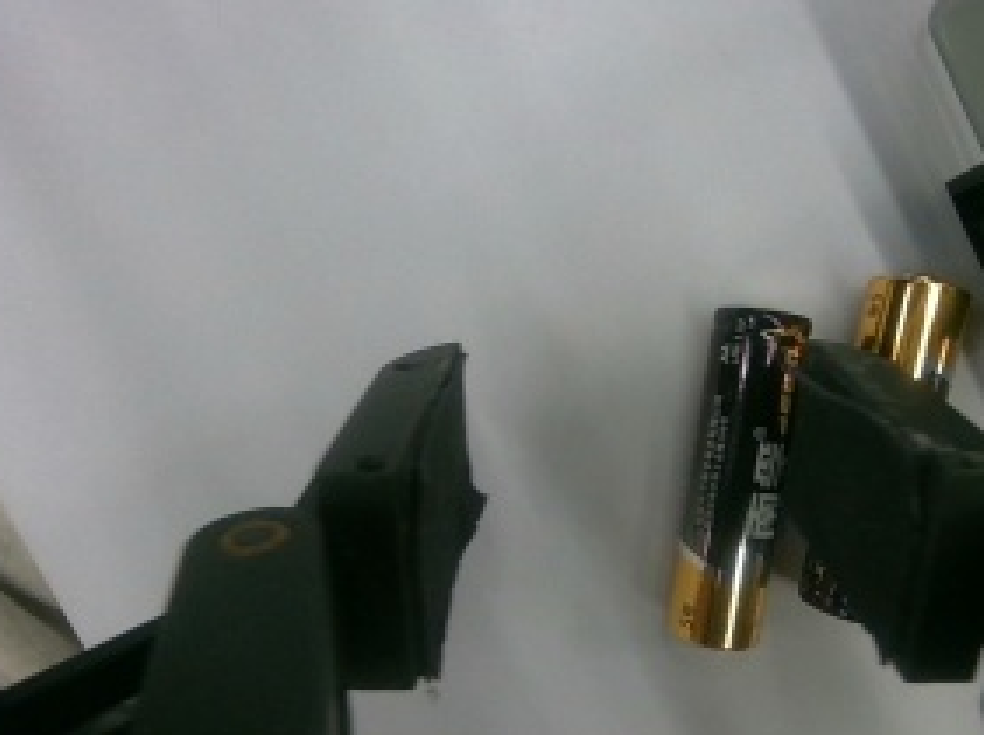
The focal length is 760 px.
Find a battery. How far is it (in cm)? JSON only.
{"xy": [754, 348], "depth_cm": 10.6}
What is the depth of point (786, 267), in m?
0.116
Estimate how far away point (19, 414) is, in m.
0.124
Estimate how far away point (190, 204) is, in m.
0.119
